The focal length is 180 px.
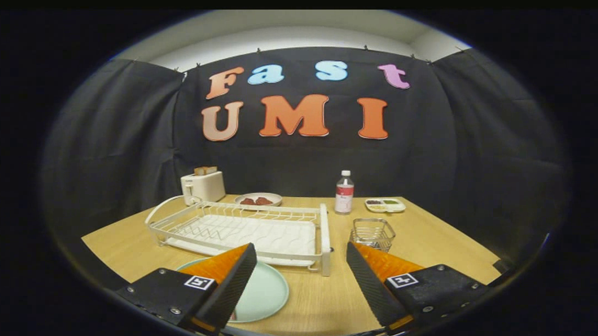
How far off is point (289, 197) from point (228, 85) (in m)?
0.824

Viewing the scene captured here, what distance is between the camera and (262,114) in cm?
87.4

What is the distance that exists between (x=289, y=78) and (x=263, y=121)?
31.3cm

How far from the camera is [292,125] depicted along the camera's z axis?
85.5cm

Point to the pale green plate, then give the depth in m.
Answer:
[263,295], 0.201 m

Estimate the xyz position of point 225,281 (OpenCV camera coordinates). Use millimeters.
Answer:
(-41, 71, 75)

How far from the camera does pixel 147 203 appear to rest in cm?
78.9

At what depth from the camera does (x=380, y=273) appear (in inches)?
3.25

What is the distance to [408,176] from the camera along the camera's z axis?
796 millimetres

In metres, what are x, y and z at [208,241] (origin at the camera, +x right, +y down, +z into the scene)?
(-0.215, 0.196, 0.355)

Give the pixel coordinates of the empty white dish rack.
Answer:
(247, 233)

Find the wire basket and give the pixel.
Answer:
(373, 234)

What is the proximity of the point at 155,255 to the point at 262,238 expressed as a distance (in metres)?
0.284

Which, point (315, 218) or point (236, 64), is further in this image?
point (236, 64)

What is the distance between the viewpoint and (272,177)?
0.886 metres

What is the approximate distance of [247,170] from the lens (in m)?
0.901

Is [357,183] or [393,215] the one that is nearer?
[393,215]

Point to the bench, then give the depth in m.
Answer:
[324,298], 0.203 m

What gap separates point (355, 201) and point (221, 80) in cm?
108.1

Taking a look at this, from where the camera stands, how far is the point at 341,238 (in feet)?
1.368
